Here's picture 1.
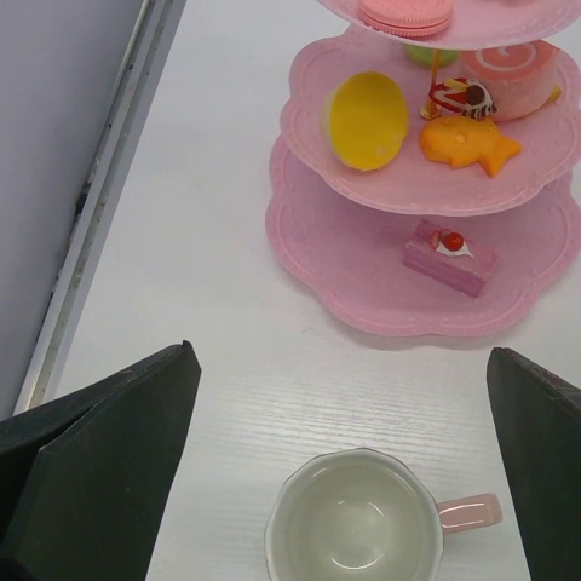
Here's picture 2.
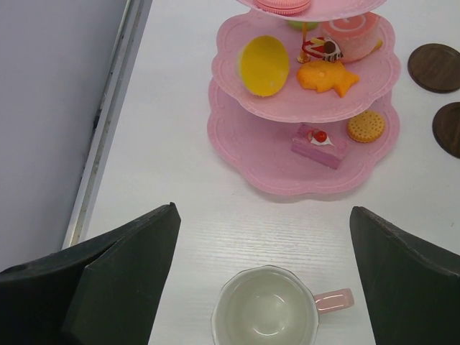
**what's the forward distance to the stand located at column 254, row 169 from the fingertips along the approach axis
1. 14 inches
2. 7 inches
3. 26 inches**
2

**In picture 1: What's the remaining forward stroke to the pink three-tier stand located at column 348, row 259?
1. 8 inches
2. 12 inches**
1

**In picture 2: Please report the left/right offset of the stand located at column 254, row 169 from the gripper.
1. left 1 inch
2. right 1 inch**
1

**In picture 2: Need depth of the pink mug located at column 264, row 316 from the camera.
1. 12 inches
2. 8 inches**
1

